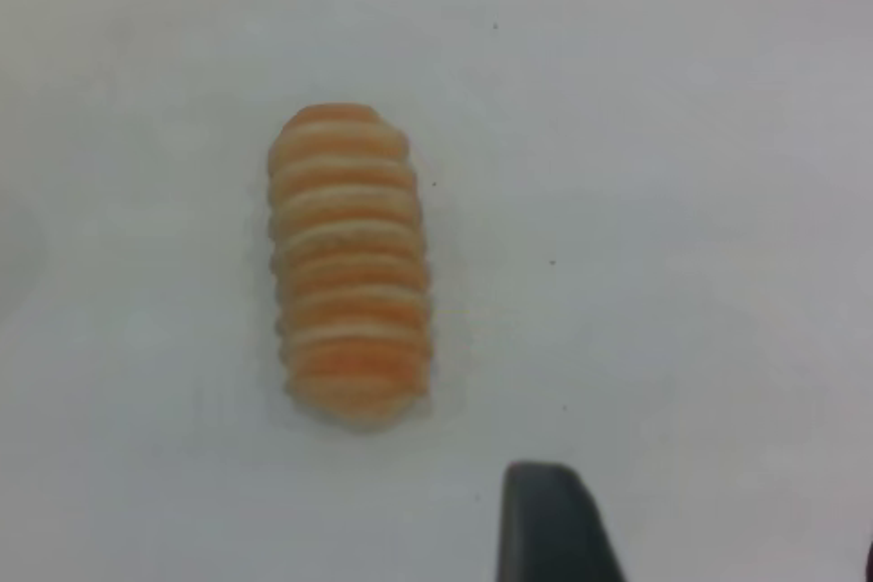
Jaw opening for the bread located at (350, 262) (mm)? 63 millimetres
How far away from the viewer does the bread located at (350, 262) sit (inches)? 16.8 inches
